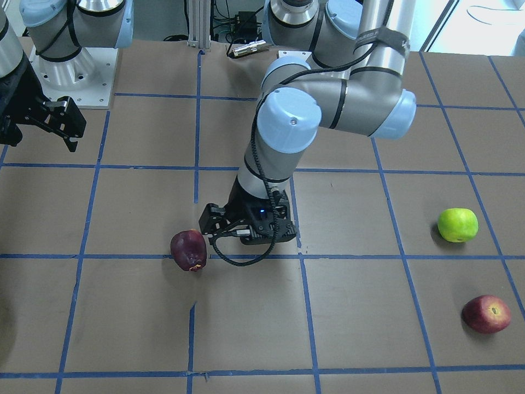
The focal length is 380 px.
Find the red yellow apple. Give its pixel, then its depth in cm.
(487, 314), 75.8 cm
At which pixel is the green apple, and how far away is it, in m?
(457, 225), 0.846 m
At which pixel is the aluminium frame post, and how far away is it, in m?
(199, 11), 1.090 m
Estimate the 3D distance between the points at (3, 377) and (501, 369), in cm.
97.4
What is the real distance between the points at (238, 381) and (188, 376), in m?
0.096
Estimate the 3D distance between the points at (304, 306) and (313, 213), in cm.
23.0
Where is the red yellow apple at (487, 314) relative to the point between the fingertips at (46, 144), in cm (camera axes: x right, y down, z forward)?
80.3, 31.5, 16.0
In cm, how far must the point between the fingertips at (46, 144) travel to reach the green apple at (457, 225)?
84.6
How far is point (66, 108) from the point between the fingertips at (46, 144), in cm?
12.0
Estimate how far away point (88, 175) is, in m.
0.948
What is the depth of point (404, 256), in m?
0.873
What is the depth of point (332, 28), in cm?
93.6
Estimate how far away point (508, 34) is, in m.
2.579
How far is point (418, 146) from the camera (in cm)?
103.8
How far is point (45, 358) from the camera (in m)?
0.736
